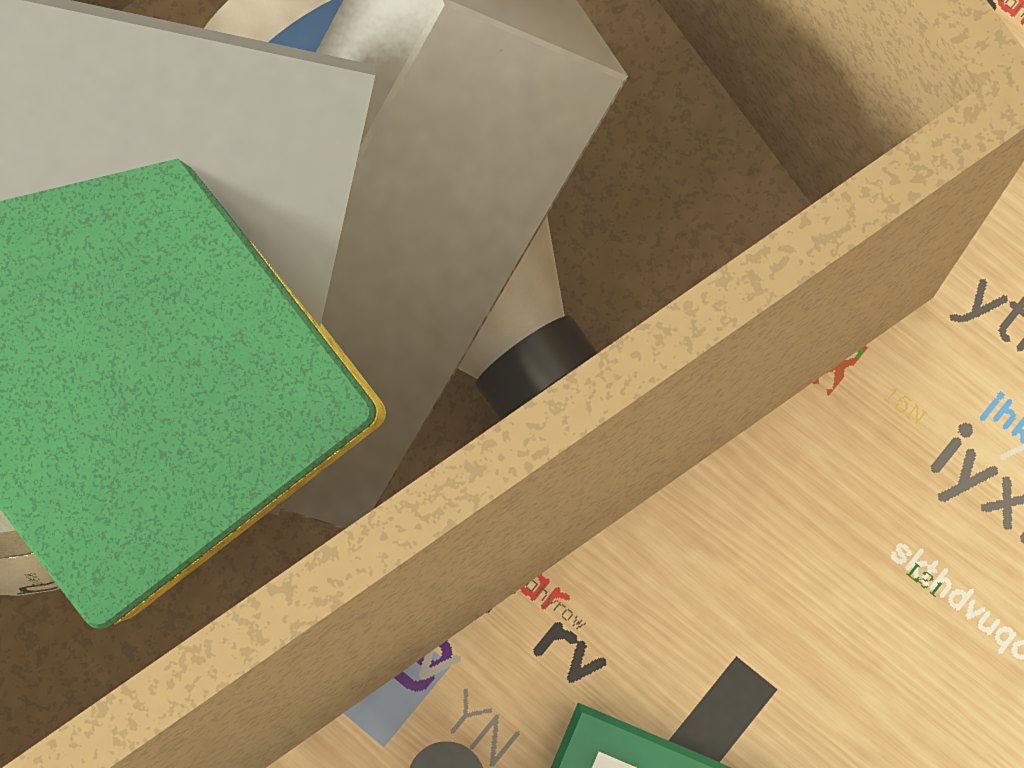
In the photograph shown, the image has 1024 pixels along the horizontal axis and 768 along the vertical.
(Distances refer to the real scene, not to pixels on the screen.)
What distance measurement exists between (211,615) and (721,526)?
13.3 centimetres

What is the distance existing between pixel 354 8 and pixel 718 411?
0.124 m

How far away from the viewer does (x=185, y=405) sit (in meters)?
0.497

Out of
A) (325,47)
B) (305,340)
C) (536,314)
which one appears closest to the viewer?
(305,340)

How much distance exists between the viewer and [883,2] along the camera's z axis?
51.3 centimetres

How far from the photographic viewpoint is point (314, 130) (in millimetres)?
497

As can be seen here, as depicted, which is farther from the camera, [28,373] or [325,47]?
[325,47]

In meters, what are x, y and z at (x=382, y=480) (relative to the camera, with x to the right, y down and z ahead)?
(-0.030, 0.022, 0.585)

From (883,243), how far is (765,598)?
16.0 centimetres

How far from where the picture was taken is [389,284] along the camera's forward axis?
55.7cm

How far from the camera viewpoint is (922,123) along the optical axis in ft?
1.766

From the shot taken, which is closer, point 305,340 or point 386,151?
point 305,340

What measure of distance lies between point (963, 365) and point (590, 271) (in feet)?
0.329

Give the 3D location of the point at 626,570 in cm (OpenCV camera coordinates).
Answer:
(2.9, 4.8, 64.6)

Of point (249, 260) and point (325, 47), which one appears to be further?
point (325, 47)

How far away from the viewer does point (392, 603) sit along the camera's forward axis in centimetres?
51.6

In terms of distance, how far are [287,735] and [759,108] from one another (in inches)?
7.86

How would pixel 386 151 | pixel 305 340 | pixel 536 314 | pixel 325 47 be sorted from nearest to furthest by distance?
pixel 305 340, pixel 386 151, pixel 325 47, pixel 536 314

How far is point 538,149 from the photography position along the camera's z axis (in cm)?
54.9

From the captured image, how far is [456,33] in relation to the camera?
0.529m

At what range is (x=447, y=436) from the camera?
2.132ft

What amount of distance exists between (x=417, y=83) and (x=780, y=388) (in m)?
0.138

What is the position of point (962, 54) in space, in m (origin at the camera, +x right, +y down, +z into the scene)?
(0.088, -0.065, 0.494)
